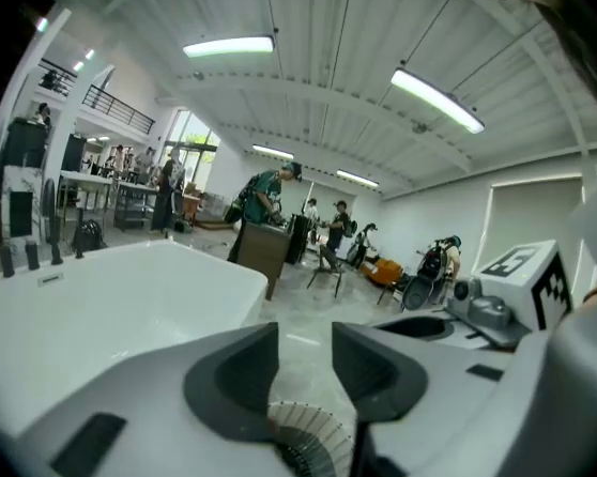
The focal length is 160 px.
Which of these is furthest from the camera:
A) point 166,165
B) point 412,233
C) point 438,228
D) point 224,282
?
point 412,233

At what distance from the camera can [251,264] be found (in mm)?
1607

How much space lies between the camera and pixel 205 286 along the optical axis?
81.0cm

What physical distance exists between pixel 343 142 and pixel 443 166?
2.096 meters

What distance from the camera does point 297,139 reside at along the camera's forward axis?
11.820 feet

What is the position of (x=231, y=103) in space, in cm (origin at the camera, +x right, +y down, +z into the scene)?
(-135.1, -269.4, 254.8)

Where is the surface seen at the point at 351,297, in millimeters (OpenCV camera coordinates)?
(837, 946, 2373)

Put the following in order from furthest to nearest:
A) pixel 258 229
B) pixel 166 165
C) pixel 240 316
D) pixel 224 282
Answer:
pixel 166 165
pixel 258 229
pixel 224 282
pixel 240 316

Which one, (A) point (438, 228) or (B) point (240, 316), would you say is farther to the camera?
(A) point (438, 228)

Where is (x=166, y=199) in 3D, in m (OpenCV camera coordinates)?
(-2.293, -0.689, 2.334)

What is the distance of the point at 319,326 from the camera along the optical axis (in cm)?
142.8

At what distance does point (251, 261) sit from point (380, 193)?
456.4 centimetres

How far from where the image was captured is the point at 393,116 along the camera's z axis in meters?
1.753

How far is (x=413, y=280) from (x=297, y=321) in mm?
1486

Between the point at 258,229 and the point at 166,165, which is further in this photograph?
the point at 166,165

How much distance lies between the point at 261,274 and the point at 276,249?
2.425ft

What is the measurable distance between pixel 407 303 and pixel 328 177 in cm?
397.7

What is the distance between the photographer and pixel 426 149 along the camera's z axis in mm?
2141

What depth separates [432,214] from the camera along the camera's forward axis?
2.863 m

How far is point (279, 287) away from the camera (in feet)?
6.757

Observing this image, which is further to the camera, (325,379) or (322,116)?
(322,116)

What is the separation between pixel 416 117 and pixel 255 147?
3696mm

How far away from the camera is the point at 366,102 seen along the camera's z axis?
175.2 cm
